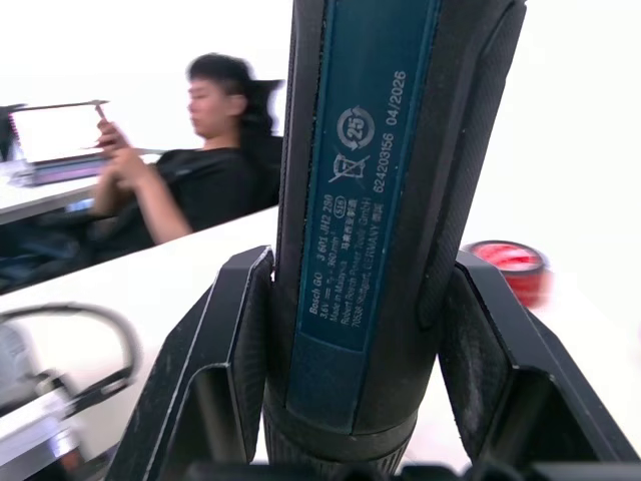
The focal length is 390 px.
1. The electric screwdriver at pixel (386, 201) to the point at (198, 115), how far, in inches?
Close to 41.8 in.
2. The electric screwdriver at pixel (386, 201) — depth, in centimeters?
Roughly 6.1 cm.
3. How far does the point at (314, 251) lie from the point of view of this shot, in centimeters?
It's 6.7 cm away.
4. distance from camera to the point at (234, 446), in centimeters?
Estimated at 6.4 cm.
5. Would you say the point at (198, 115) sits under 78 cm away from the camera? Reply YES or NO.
NO
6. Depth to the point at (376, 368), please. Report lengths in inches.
Its depth is about 2.9 in.
